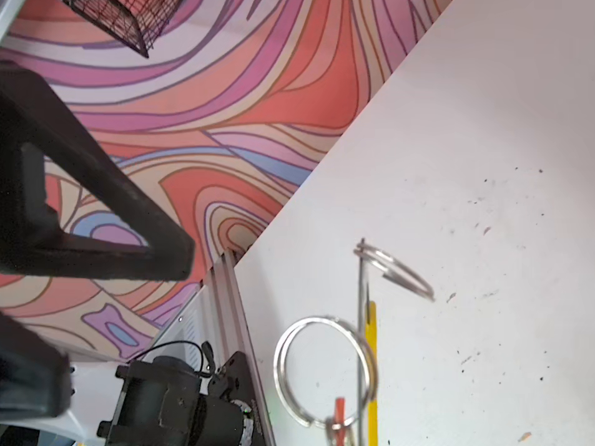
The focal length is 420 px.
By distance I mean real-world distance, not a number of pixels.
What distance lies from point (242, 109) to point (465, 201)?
1.164 feet

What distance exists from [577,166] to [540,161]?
3.3cm

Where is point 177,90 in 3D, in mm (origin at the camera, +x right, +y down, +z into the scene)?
(-152, -157, 594)

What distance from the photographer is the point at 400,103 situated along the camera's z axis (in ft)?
1.801

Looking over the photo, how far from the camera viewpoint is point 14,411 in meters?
0.092

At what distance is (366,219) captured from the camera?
1.602ft

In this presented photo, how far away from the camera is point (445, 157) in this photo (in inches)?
17.37

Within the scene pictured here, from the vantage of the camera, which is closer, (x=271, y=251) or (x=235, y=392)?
(x=235, y=392)

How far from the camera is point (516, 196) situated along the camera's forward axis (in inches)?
13.86

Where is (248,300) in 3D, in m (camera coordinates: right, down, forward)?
(-0.067, 0.105, 0.597)

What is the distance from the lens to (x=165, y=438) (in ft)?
1.238

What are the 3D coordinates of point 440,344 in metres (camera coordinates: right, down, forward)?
(0.122, 0.098, 0.337)

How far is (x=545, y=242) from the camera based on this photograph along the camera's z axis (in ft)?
1.017

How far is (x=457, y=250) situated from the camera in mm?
371

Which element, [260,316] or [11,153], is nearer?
[11,153]

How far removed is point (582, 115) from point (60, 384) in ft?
1.321

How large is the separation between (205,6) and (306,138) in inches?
8.01

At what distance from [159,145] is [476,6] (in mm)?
447

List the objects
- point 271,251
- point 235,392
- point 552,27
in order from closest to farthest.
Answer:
1. point 552,27
2. point 235,392
3. point 271,251

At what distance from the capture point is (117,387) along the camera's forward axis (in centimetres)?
38.6

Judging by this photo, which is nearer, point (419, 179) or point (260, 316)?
point (419, 179)

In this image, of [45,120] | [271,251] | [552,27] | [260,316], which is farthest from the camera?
[271,251]

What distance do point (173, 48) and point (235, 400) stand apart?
16.19 inches
